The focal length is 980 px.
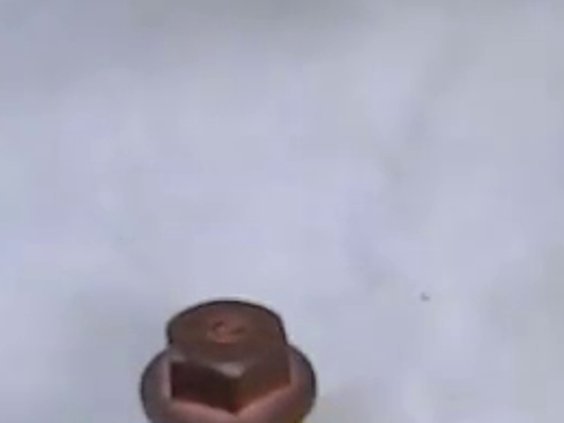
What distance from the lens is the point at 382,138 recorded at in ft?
0.469

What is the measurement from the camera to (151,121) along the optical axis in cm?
14.9

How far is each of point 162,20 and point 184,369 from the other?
0.058 m

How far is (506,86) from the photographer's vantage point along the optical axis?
140mm

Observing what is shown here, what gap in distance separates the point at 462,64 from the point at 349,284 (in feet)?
0.115

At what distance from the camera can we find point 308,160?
5.70 inches

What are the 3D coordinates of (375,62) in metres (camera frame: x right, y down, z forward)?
(0.013, -0.021, 0.143)

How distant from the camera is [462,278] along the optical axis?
0.462 ft

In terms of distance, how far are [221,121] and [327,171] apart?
18mm

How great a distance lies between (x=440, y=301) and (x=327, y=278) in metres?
0.017

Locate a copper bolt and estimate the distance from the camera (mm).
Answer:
(229, 408), 114 mm

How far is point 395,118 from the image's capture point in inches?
5.61

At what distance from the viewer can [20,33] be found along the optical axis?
0.152 meters

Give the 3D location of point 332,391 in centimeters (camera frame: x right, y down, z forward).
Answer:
(0.7, 2.7, 14.4)

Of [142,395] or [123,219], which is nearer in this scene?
[142,395]

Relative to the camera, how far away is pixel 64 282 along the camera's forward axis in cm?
15.1

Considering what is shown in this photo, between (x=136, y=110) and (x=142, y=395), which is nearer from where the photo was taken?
(x=142, y=395)
